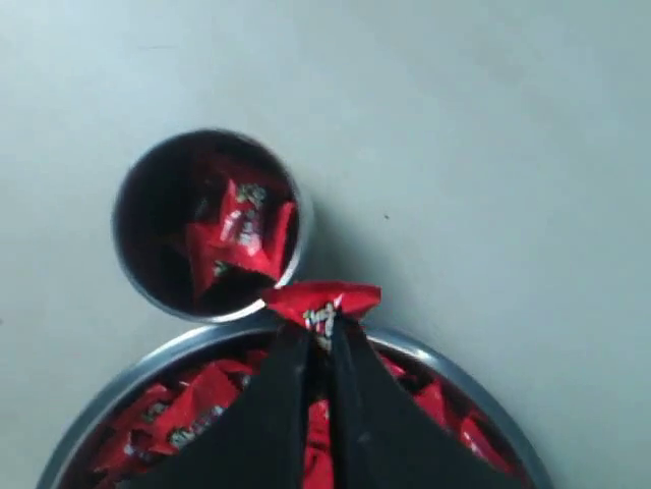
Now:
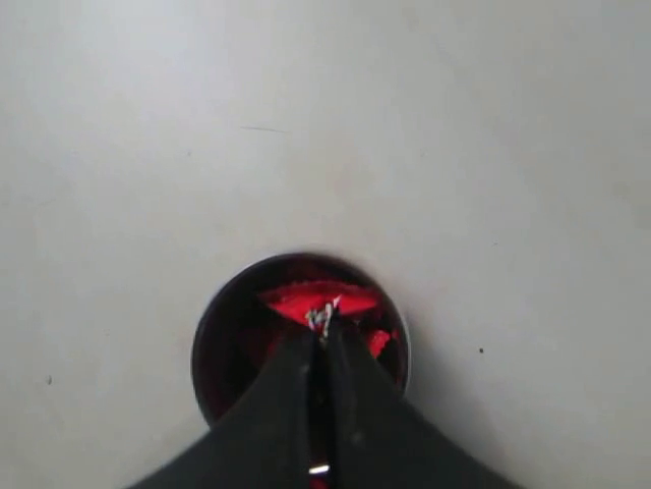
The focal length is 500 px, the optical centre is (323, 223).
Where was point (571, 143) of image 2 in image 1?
[439, 18]
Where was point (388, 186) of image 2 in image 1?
[283, 84]
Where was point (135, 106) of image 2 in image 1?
[24, 43]
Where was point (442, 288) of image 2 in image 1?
[347, 169]
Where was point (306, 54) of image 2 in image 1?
out of view
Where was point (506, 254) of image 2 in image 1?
[397, 128]
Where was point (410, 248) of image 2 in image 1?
[313, 137]
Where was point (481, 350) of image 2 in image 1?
[386, 217]
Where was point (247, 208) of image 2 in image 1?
[155, 125]
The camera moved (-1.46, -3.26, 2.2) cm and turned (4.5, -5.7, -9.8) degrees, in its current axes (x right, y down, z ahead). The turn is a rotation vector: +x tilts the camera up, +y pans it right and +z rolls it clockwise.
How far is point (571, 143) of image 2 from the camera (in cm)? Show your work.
Match in image 1: (439, 18)
Lens distortion: small
Corrected for the turn = (439, 18) rotated by (-4.5, 5.7, 9.8) degrees = (519, 84)
Disparity in y = 84 - 143 = -59 px
Pixels from centre = 84 - 223 = -139 px
Depth = (focal length * move down - pixels from centre * move ahead) / disparity = (500 * (-3.26) - (-139) * 2.2) / (-59) = (-1630 - (-305.8)) / (-59) = -1324.2 / (-59) = 22.4 cm
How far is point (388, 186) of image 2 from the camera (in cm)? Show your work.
Match in image 1: (283, 84)
Lens distortion: small
Corrected for the turn = (283, 84) rotated by (-4.5, 5.7, 9.8) degrees = (353, 125)
Disparity in y = 125 - 186 = -61 px
Pixels from centre = 125 - 223 = -98 px
Depth = (focal length * move down - pixels from centre * move ahead) / disparity = (500 * (-3.26) - (-98) * 2.2) / (-61) = (-1630 - (-215.6)) / (-61) = -1414.4 / (-61) = 23.2 cm
